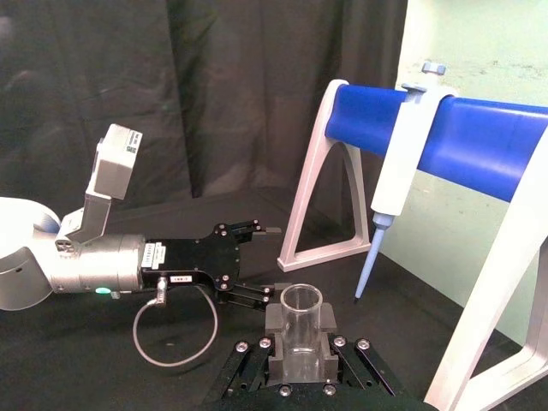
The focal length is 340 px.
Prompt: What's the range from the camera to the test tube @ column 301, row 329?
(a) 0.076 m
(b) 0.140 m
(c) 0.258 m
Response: (b)

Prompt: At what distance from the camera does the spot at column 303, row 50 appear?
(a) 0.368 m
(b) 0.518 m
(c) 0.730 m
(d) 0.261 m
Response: (c)

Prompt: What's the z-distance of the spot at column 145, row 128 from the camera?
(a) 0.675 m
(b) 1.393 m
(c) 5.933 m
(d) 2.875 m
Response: (a)

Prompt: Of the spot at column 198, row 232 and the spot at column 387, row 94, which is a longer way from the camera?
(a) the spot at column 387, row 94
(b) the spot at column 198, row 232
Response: (b)

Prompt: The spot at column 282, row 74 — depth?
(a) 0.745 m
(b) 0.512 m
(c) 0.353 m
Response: (a)

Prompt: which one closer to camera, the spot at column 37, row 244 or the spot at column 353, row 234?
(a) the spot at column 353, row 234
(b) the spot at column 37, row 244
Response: (b)

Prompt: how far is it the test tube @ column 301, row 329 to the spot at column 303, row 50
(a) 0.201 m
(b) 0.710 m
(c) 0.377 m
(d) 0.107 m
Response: (b)

